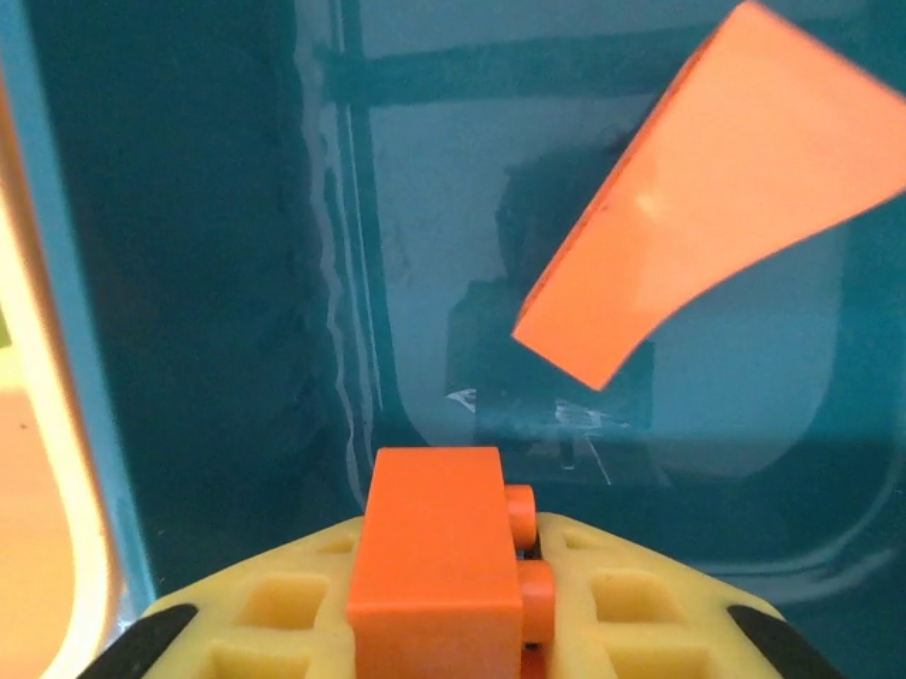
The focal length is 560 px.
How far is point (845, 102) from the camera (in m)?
0.082
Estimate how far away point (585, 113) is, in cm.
11.8
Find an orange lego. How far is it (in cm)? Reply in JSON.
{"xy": [445, 604], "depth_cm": 5.8}
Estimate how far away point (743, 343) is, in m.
0.124
